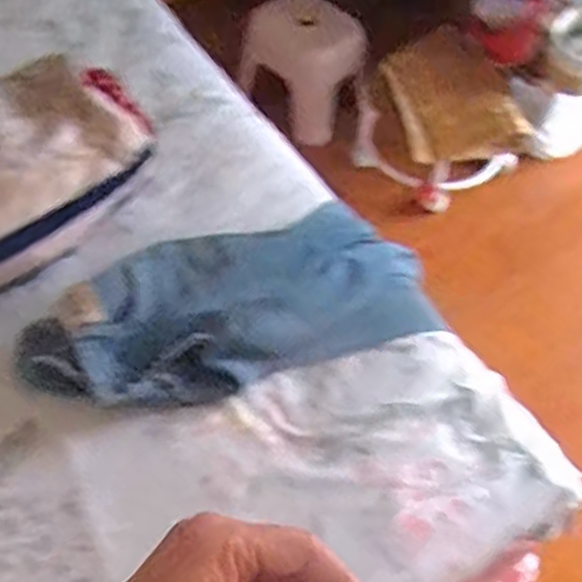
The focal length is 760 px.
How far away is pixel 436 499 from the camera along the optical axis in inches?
36.31

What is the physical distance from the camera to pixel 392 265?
1.141 m

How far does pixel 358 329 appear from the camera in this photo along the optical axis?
3.367 ft

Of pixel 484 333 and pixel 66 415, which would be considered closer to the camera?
pixel 66 415

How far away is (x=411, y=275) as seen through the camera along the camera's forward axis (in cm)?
117.2

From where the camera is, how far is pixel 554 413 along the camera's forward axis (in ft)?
5.439

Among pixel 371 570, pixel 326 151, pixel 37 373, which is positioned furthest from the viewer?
pixel 326 151

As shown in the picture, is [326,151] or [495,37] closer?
[495,37]

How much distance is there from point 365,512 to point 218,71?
0.893m

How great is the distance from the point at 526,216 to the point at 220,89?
101.7cm

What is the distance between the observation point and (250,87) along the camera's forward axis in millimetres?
2115

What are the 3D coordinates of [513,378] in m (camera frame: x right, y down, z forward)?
(0.508, 0.199, 1.713)

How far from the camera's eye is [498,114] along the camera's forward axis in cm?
166.7

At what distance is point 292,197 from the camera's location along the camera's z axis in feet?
4.146

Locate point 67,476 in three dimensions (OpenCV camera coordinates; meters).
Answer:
(-0.268, 0.223, 0.915)

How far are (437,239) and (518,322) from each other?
0.290m

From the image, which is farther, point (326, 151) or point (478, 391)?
point (326, 151)

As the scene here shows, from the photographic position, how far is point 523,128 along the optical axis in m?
1.699

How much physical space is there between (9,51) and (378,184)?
0.918m

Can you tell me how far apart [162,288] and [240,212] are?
0.236 metres

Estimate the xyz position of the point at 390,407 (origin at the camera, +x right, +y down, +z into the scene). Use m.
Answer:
(0.129, 0.152, 0.978)

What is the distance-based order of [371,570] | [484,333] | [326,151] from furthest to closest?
[326,151]
[484,333]
[371,570]

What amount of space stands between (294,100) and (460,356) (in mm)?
1210
